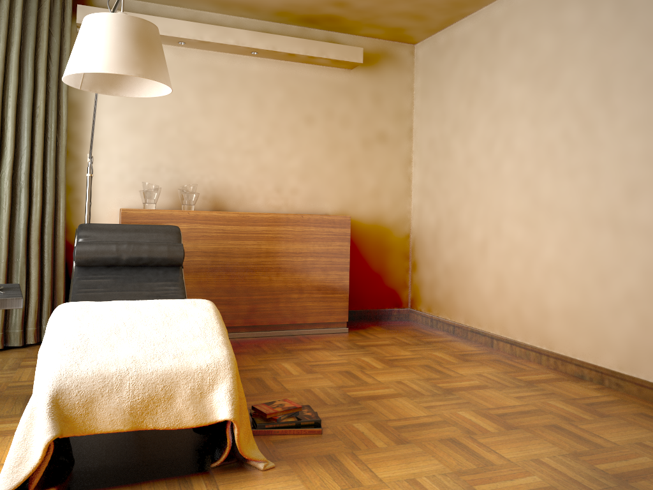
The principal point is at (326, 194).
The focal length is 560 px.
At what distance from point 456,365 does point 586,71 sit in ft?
6.22

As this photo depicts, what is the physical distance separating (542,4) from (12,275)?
12.4ft

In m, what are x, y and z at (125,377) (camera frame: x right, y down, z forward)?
(-0.64, 0.58, 1.78)

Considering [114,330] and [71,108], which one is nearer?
[114,330]

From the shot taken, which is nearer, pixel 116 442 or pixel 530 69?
pixel 116 442

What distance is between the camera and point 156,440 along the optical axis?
7.02 ft

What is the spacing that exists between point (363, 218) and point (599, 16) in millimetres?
2411

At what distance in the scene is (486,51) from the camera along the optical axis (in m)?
4.15

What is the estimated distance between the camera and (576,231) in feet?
10.8

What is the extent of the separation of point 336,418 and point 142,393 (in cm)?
97

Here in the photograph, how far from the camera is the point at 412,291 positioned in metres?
4.98

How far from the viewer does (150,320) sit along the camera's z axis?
6.78 ft

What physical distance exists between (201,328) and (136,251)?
116cm

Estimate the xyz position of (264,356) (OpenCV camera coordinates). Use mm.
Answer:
(-385, 1007, 3487)

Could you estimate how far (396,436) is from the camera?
225 cm

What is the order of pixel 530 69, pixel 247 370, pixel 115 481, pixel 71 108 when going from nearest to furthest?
pixel 115 481 < pixel 247 370 < pixel 530 69 < pixel 71 108

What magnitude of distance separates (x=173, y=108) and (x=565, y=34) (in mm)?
2799

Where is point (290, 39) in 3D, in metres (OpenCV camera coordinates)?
(-0.28, -1.22, 4.45)

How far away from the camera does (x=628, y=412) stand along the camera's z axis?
8.61 feet

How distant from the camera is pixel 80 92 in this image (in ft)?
13.4

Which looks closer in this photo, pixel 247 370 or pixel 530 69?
pixel 247 370

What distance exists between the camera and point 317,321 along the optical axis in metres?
4.23

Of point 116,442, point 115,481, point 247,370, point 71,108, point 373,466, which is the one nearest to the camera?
point 115,481
